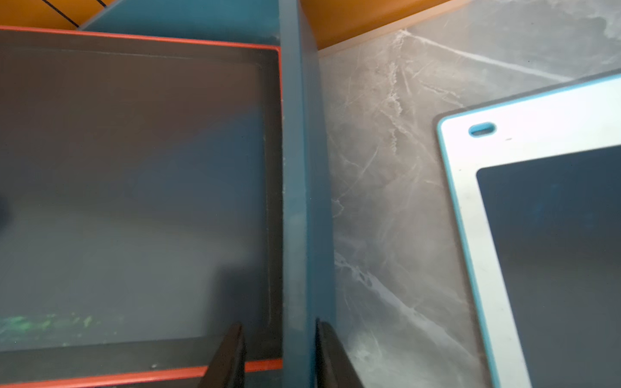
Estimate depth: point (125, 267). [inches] Maybe 4.6 inches.
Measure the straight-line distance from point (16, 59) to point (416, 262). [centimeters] Somewhere around 22.7 centimeters.
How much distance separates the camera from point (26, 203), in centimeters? 11.5 centimeters.
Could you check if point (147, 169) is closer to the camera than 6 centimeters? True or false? false
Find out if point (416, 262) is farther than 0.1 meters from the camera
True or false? true
